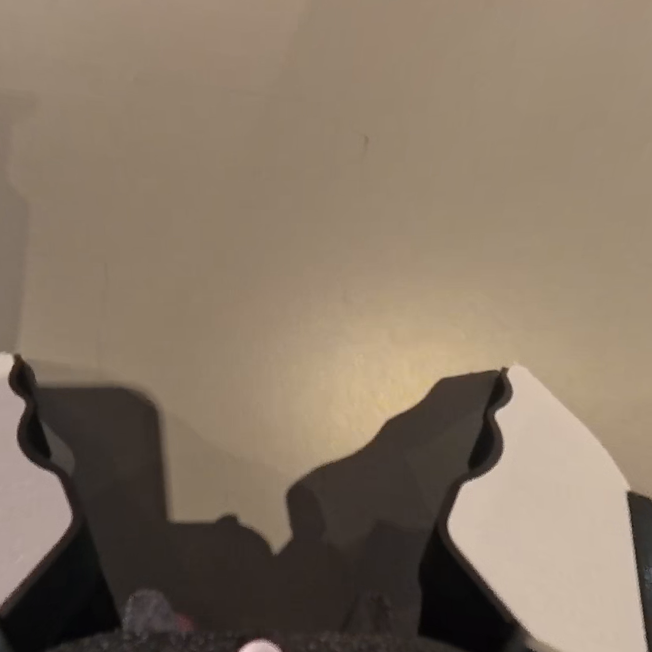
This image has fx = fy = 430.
> Distance of point <327, 250> from the lens? Tell me briefly.
14.3 centimeters from the camera.
> Distance of point <175, 152> from the lens? Tell me briefly.
14.2 centimeters from the camera.
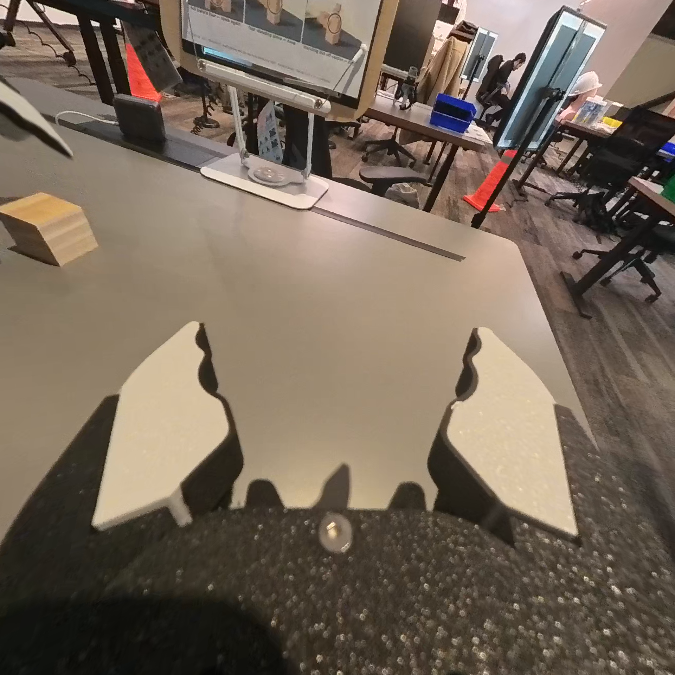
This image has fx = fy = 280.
> Distance of the dark box located at <139, 115> from the lens? Tell me briefly.
55.7 centimeters from the camera.
> Distance of the screen located at <277, 40> from the lens? Tell me briefly.
41.3 centimeters from the camera.
